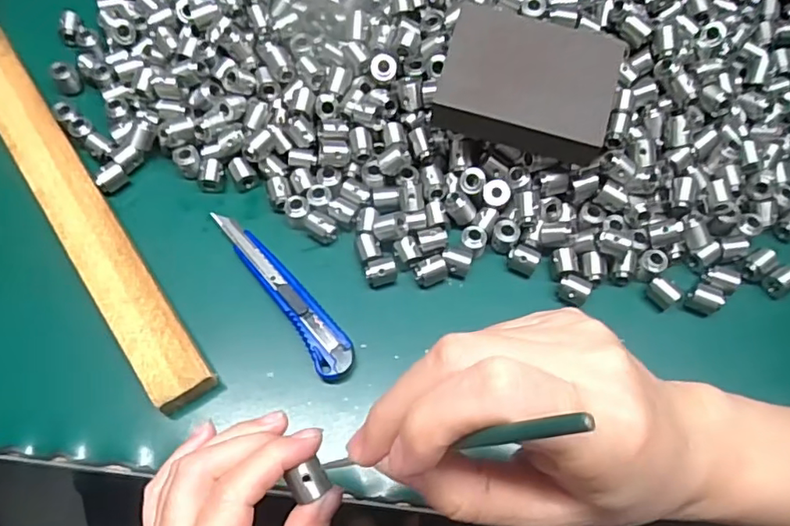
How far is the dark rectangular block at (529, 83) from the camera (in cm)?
33.8
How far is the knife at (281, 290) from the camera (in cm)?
35.3
